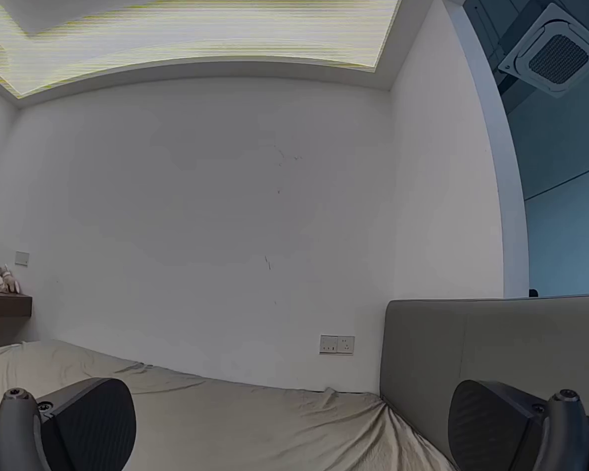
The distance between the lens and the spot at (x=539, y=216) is 3886 millimeters.
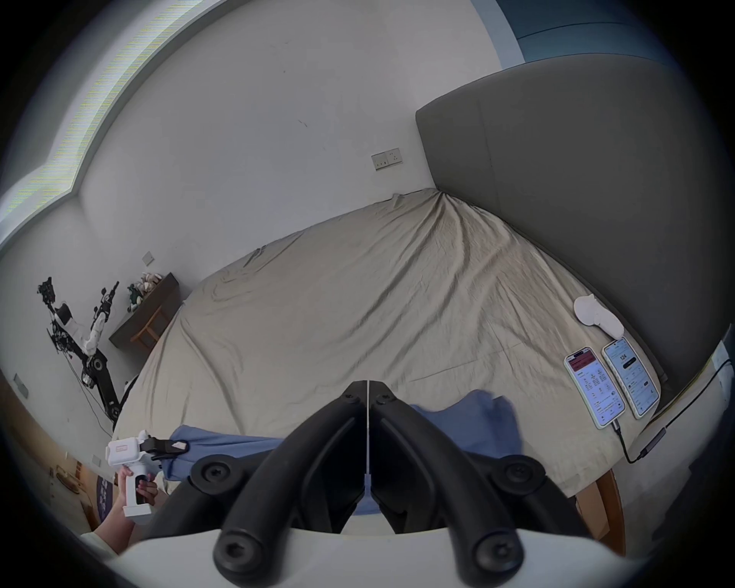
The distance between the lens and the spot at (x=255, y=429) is 371 millimeters.
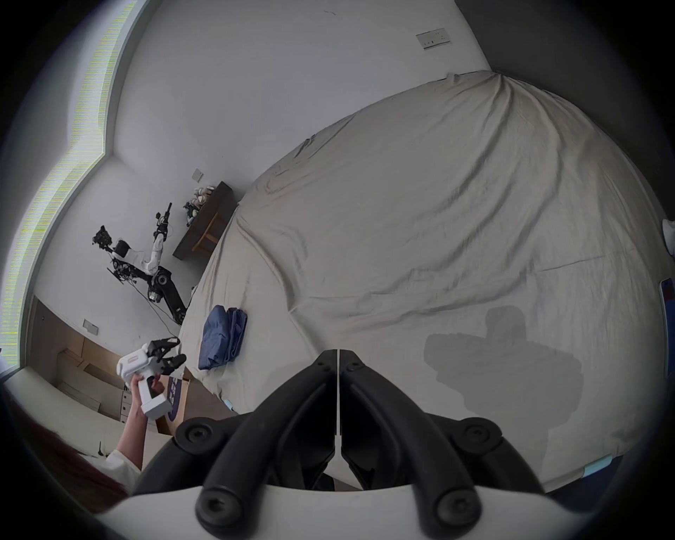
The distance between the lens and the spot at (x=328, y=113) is 1033 millimeters.
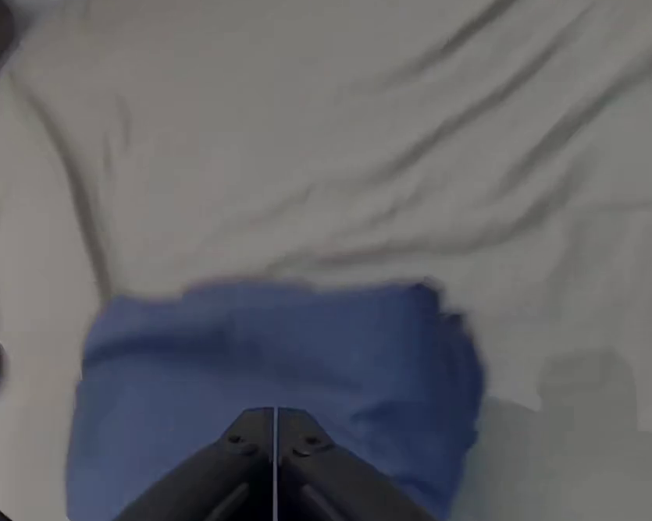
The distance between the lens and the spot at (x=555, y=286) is 238 millimeters.
